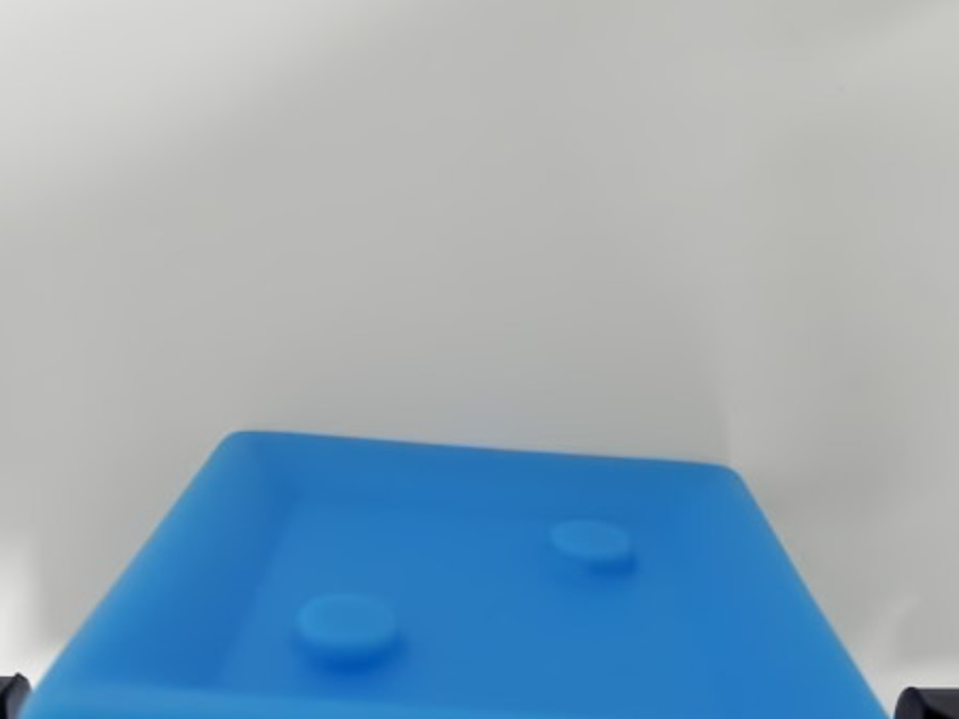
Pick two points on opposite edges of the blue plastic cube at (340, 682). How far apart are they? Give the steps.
Physical size: about 5.4 cm
Edges: (45, 682), (862, 682)
Size in the image = 862 - 45 = 817 px
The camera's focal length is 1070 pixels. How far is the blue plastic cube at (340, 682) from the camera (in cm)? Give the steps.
Depth = focal length * physical size / size in the image = 1070 * 5.4 / 817 = 7.1 cm
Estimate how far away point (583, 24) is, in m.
0.100
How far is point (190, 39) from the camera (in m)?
0.100
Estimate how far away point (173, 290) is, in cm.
10.7
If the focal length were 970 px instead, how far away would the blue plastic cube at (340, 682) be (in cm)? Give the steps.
Depth = focal length * physical size / size in the image = 970 * 5.4 / 817 = 6.4 cm
